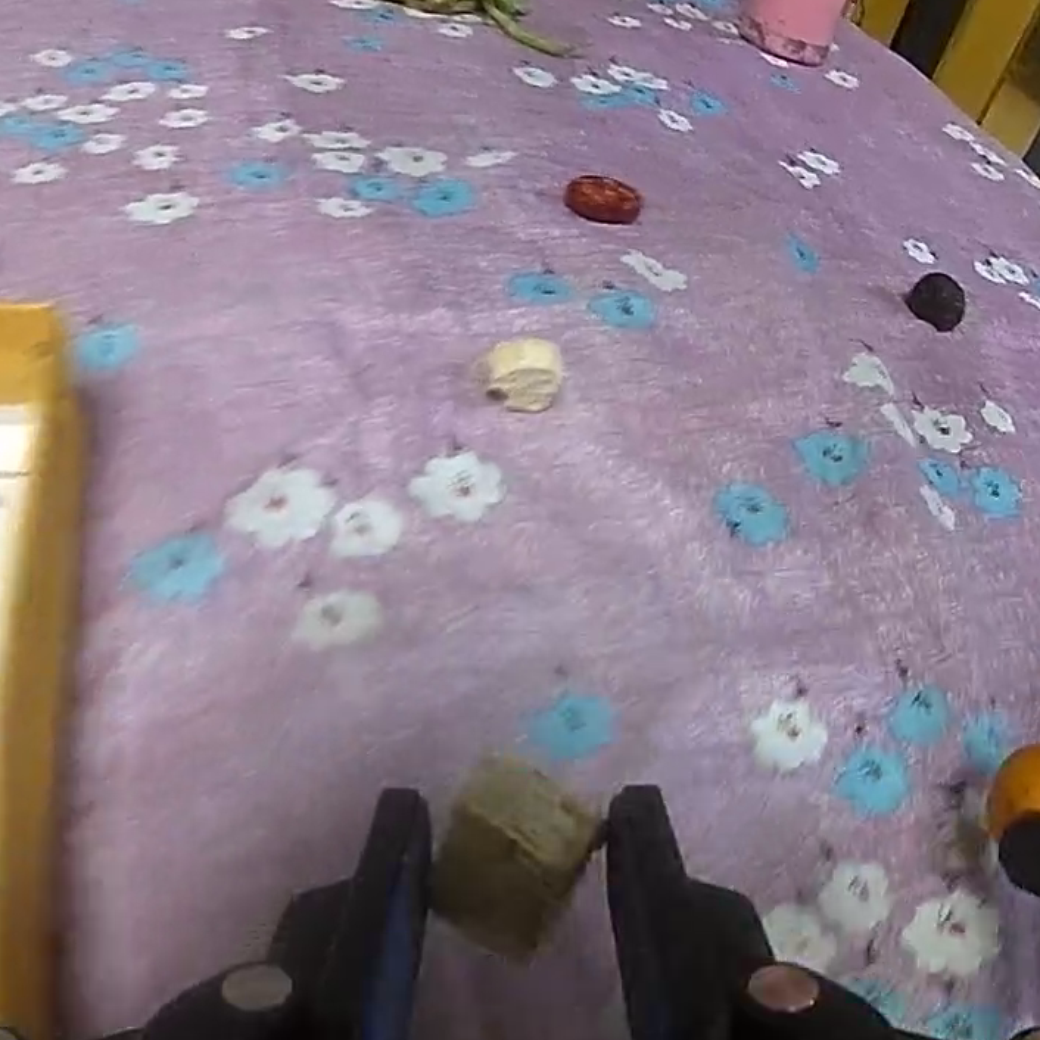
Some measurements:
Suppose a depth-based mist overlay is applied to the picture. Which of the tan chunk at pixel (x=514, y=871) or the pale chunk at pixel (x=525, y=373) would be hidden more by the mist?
the pale chunk
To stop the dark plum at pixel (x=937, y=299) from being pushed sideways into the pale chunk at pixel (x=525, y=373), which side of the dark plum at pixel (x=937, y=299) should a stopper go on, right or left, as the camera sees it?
left
